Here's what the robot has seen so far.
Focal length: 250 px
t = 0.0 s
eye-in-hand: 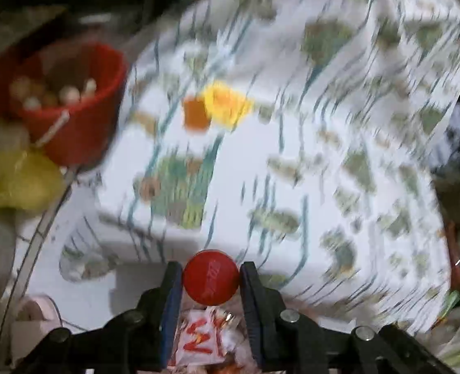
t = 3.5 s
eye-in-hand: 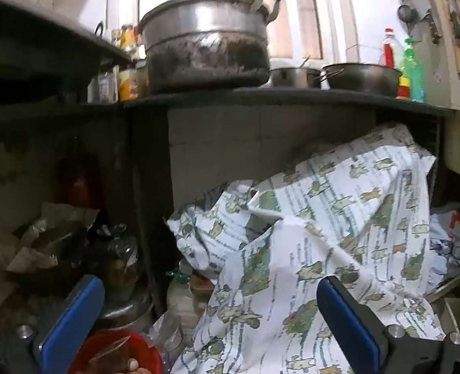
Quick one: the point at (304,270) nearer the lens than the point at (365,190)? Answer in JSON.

{"answer": true}

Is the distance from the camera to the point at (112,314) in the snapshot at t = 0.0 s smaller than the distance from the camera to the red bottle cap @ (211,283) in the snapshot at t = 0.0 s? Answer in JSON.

{"answer": false}

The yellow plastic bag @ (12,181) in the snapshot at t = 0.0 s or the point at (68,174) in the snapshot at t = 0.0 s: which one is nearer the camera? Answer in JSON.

{"answer": "yellow plastic bag @ (12,181) in the snapshot at t = 0.0 s"}

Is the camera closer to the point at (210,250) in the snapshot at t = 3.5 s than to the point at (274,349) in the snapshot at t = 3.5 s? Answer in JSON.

{"answer": false}

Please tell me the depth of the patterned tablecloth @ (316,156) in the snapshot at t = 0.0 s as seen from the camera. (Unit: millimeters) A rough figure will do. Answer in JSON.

{"answer_mm": 304}

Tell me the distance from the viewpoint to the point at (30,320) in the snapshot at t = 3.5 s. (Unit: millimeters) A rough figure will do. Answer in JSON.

{"answer_mm": 406}

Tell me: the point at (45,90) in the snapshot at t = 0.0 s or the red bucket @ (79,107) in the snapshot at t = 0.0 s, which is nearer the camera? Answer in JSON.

{"answer": "red bucket @ (79,107) in the snapshot at t = 0.0 s"}

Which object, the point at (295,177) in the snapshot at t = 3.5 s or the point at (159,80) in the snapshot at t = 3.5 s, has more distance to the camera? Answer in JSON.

{"answer": "point at (295,177) in the snapshot at t = 3.5 s"}

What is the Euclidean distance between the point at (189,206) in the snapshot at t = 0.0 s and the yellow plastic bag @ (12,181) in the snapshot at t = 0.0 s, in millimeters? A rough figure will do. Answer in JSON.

{"answer_mm": 299}

